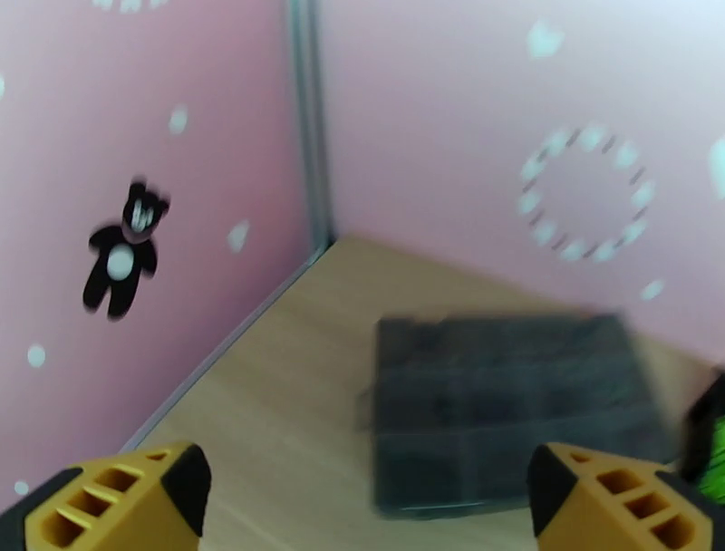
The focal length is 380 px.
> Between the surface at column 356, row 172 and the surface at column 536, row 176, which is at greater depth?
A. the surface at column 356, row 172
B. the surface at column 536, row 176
A
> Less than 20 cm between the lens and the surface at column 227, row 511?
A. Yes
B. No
B
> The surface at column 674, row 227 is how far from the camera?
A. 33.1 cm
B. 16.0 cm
A
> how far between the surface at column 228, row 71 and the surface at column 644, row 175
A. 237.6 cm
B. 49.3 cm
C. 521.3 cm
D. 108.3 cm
B
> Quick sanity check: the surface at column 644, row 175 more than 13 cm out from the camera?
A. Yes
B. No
A
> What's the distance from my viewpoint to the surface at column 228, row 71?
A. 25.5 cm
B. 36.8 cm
B
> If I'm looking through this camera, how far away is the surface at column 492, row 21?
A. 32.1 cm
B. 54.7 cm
A
